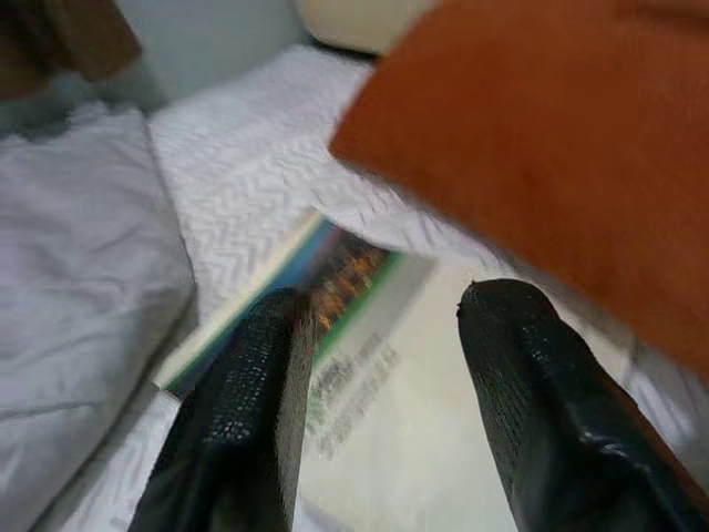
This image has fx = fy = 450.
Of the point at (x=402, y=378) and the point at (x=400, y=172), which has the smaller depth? point at (x=402, y=378)
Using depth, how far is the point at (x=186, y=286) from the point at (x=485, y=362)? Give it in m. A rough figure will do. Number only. 0.36
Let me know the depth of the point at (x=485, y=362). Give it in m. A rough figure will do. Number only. 0.09
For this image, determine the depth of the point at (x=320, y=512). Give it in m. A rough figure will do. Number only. 0.24
